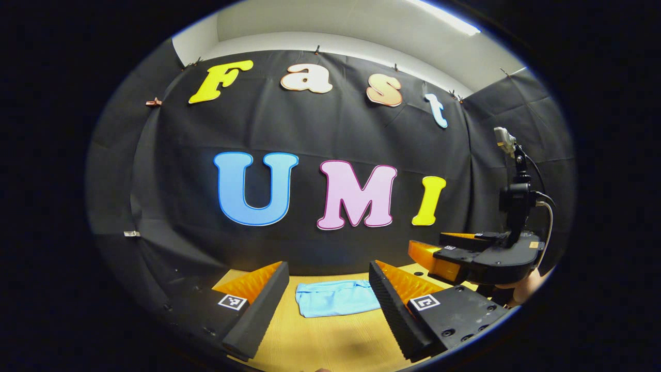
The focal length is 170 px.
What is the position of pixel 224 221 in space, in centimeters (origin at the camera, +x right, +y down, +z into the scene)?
(-42.8, 14.0, 54.4)

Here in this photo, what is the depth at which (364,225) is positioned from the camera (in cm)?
69.3

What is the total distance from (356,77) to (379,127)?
0.355 metres

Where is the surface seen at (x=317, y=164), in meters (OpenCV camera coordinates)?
(-0.063, -0.110, 0.629)

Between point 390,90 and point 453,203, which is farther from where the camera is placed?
point 453,203

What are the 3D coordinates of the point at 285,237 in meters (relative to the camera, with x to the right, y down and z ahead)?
(-0.193, 0.216, 0.619)

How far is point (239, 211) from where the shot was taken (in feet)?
1.817

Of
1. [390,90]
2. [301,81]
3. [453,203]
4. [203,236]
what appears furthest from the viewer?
[453,203]

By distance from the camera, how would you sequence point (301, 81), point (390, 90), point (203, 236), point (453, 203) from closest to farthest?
point (203, 236) < point (301, 81) < point (390, 90) < point (453, 203)

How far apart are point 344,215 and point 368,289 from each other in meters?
0.392

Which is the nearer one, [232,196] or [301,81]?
[232,196]

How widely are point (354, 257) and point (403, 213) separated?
12.80 inches

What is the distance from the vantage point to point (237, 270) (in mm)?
631

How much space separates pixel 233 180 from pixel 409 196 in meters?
0.764

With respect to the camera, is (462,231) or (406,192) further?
(462,231)

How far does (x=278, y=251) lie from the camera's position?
0.630 meters

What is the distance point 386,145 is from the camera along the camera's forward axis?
70.2cm

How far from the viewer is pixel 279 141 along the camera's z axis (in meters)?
0.589

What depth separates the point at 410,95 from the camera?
737mm

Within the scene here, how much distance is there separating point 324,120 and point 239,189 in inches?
17.94

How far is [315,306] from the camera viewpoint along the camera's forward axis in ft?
1.502

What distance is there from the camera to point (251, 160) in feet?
1.827

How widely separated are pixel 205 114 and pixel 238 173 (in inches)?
14.70
